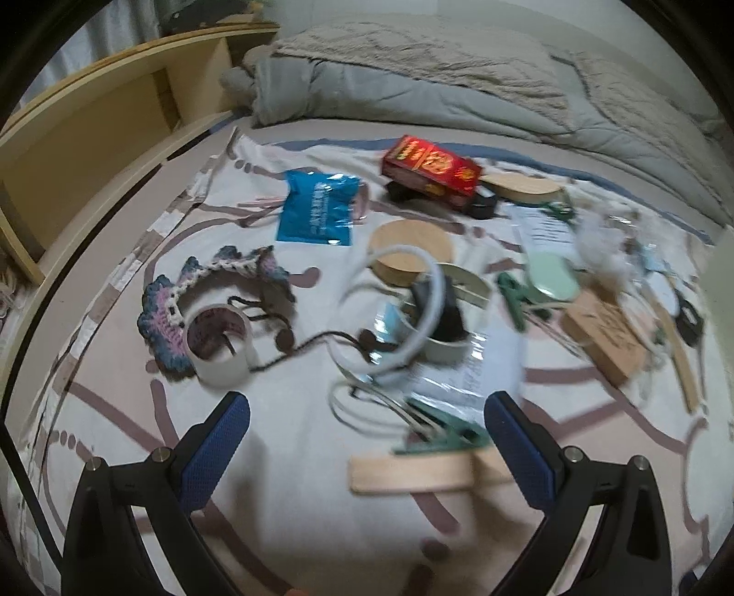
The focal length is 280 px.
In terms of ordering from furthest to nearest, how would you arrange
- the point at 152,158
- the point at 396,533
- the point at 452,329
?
1. the point at 152,158
2. the point at 452,329
3. the point at 396,533

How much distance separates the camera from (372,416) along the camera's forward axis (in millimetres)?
147

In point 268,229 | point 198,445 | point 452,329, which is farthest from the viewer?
point 268,229

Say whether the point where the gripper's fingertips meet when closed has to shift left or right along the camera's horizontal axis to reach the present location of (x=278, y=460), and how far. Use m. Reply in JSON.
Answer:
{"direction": "left", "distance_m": 0.046}

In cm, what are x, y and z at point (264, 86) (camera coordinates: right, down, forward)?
(-21.4, -48.6, 42.5)

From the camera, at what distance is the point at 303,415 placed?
14.8 centimetres

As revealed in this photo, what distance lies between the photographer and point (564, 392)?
0.138 meters

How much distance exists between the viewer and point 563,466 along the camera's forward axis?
0.186 feet

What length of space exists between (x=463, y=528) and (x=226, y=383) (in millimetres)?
156

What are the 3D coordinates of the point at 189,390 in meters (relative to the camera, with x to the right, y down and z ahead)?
(-0.113, 0.049, 0.152)

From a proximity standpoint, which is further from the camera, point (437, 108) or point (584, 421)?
point (437, 108)

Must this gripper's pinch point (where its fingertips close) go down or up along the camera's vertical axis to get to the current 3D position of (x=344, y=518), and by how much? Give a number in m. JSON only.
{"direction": "down", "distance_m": 0.065}

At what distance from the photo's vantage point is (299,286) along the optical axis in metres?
0.206

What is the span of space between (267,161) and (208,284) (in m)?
0.187

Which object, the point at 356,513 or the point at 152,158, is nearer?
the point at 356,513

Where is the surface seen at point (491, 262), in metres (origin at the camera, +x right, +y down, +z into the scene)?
(0.102, -0.042, 0.208)

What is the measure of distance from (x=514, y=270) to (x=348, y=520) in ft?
0.671

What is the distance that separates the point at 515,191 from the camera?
0.242 metres

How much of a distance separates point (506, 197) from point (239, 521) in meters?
0.350

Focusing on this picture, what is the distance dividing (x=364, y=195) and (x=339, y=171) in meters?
0.066

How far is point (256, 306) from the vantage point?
0.191m

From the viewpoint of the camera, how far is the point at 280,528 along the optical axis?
107mm

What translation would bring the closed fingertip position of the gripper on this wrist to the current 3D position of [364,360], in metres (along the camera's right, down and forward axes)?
(0.001, -0.007, 0.037)

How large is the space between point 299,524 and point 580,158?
28.96 inches

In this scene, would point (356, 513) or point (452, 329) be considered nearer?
point (356, 513)

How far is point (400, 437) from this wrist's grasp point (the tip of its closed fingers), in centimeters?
3.7

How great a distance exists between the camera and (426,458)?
0.403 feet
